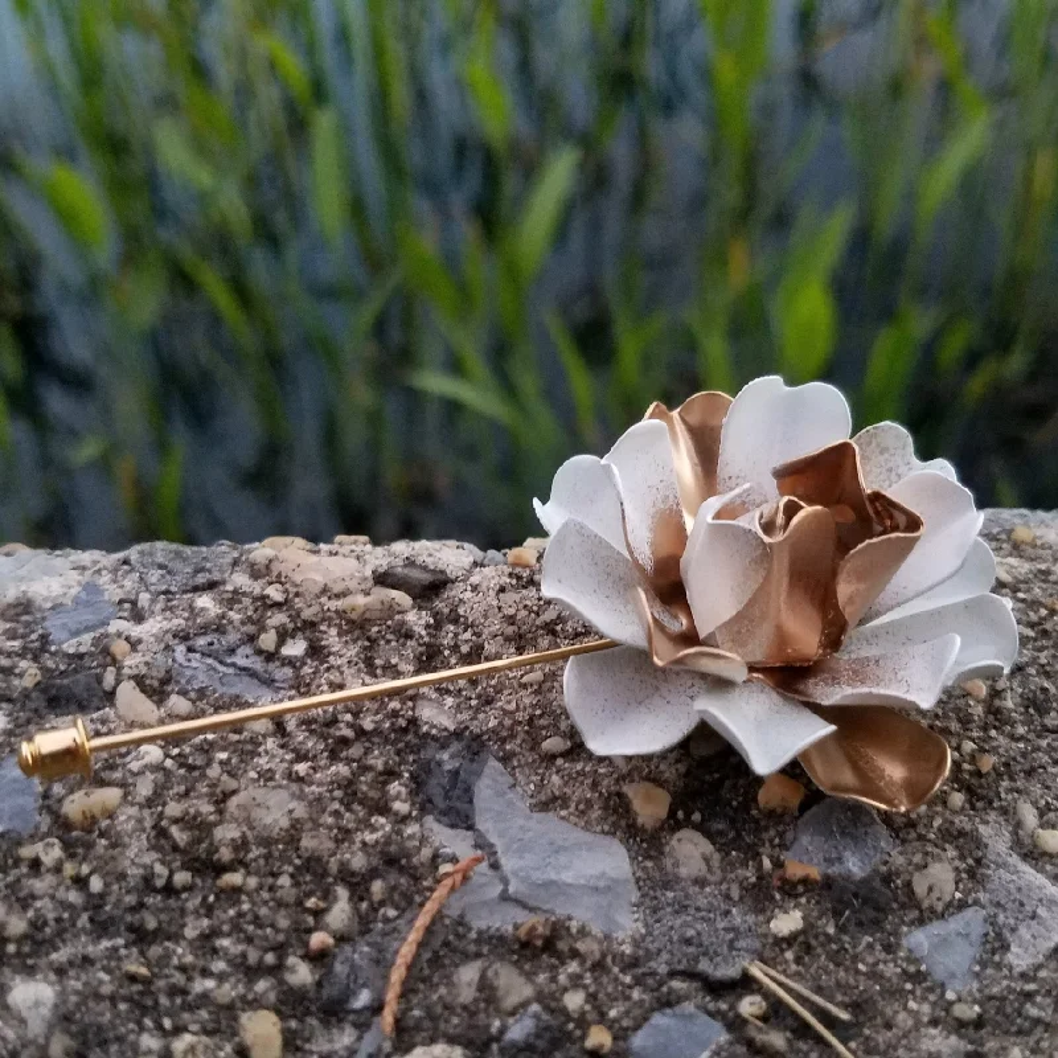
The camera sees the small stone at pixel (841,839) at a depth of 13.6 centimeters.
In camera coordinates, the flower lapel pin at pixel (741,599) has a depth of 13.0 centimeters.
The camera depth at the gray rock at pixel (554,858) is 13.6 centimeters.
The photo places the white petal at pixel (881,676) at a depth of 13.2 centimeters.
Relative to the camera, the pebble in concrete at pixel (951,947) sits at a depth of 13.1 centimeters.
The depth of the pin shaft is 12.9 centimeters.
